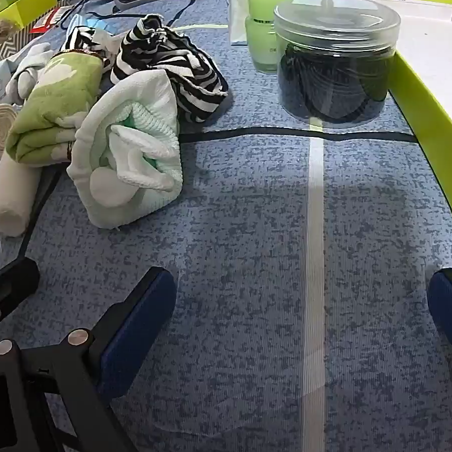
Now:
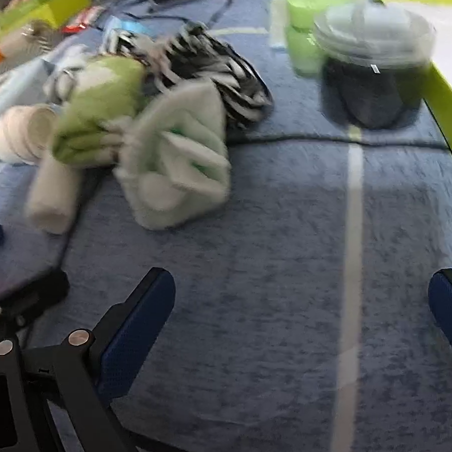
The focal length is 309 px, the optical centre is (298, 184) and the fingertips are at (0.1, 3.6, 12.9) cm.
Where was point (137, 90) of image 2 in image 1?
[94, 86]
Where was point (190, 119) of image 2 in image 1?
[140, 110]
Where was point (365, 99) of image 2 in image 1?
[326, 90]
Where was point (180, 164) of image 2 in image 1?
[130, 157]
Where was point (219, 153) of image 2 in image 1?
[170, 146]
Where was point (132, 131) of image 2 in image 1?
[83, 125]
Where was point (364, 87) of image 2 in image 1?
[325, 77]
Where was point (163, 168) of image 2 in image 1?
[114, 162]
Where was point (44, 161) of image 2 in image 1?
[1, 161]
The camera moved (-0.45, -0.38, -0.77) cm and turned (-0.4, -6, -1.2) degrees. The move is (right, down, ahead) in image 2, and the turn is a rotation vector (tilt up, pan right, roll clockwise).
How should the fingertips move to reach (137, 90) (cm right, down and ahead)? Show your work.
In image 1: (94, 86)
Lens distortion: too large to triangulate
Estimated depth ~ 17.9 cm
Right of the camera ~ -10.7 cm
Down from the camera ~ -6.3 cm
From the fingertips = (right, down, depth) - fingertips = (-10.7, -6.3, 17.9) - (0.1, 3.6, 12.9) = (-10.8, -9.9, 5.0) cm
Is that point where the fingertips would close? no
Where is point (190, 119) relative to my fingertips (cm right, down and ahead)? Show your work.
In image 1: (140, 110)
Lens distortion: too large to triangulate
Estimated depth ~ 12.2 cm
Right of the camera ~ -4.5 cm
Down from the camera ~ -2.7 cm
From the fingertips = (right, down, depth) - fingertips = (-4.5, -2.7, 12.2) - (0.1, 3.6, 12.9) = (-4.6, -6.3, -0.7) cm
Is that point where the fingertips would close? no
